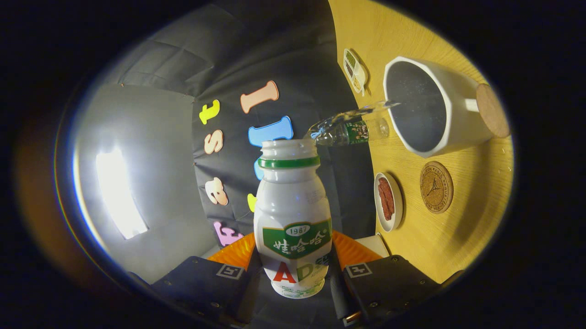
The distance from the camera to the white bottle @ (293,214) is 84 millimetres.
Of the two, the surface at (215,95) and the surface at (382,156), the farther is the surface at (215,95).
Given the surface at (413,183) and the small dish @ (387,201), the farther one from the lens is the small dish @ (387,201).
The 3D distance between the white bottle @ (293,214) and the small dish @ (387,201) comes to 332 millimetres.
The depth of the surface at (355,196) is 644 millimetres.
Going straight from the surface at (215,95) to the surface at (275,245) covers 1272 millimetres.
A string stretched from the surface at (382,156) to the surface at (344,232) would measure 496 millimetres.
